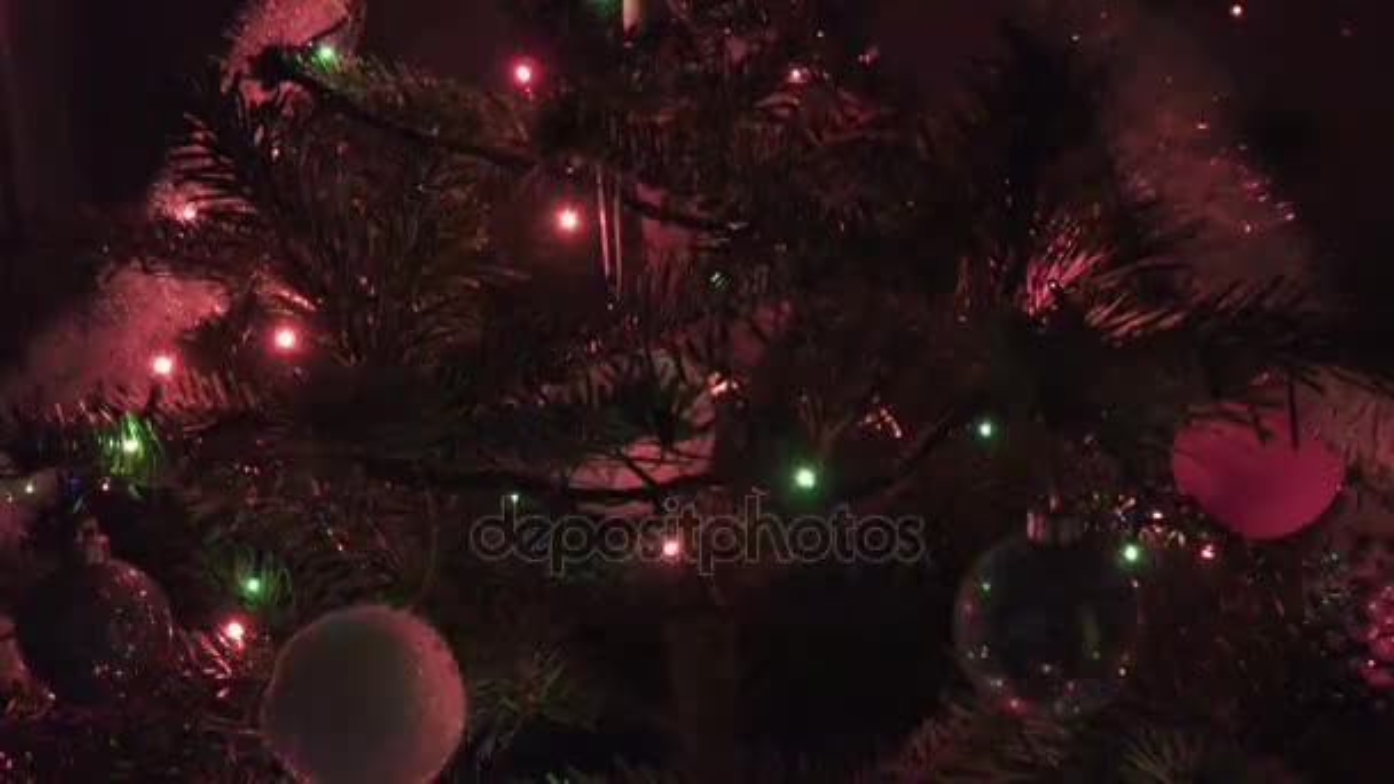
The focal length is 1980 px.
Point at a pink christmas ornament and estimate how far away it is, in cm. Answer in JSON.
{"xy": [1257, 475], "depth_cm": 75.8}
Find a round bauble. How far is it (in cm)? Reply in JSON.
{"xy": [1046, 626], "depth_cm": 67.3}
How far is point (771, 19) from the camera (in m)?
0.905
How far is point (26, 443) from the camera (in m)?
0.749
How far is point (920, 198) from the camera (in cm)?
71.2
